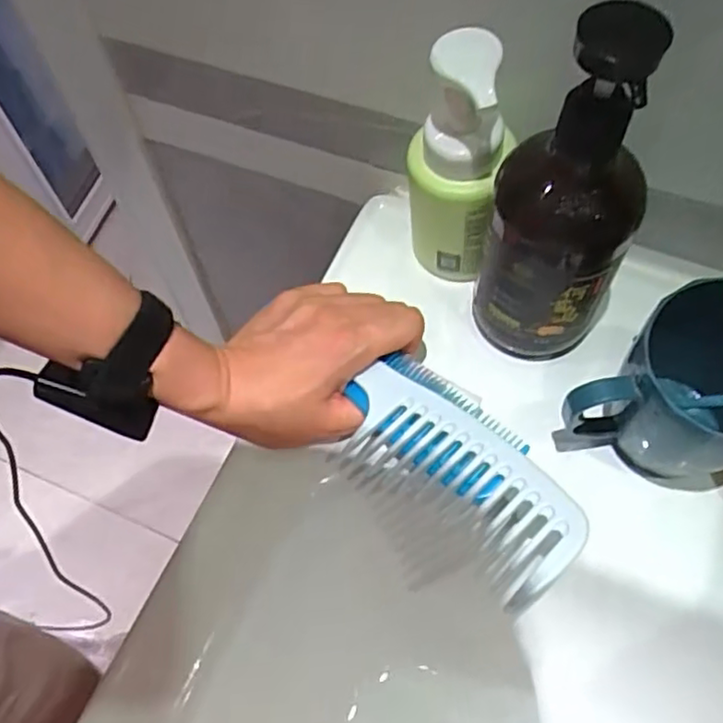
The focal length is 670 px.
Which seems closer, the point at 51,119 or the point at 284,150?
the point at 284,150

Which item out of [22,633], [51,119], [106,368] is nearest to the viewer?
[106,368]

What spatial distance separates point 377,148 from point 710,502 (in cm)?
31.1

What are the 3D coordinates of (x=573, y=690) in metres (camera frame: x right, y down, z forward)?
(0.140, 0.217, 0.445)

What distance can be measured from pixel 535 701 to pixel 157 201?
21.12 inches

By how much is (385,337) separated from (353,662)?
0.223 metres

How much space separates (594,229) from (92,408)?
11.61 inches

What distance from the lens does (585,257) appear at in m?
0.338

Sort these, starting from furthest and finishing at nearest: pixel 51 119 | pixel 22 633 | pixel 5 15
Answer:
pixel 51 119 > pixel 5 15 > pixel 22 633

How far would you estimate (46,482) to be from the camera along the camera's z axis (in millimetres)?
1241

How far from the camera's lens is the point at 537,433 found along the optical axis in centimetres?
41.8

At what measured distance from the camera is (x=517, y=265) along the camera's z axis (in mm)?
355

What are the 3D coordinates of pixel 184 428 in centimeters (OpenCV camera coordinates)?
(-32.5, 12.3, 124.3)

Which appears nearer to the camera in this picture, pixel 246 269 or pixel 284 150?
pixel 284 150

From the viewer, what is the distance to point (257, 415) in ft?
1.270

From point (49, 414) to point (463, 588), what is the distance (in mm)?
1007

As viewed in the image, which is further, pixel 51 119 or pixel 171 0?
pixel 51 119

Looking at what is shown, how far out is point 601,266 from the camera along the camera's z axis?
1.131 ft

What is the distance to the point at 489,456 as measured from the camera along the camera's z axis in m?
0.350

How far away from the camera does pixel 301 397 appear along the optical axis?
0.386 metres

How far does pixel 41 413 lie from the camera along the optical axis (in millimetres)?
1228

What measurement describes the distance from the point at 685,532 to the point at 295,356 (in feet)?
0.811

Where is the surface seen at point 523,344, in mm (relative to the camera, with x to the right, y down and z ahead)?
(99, -10, 415)
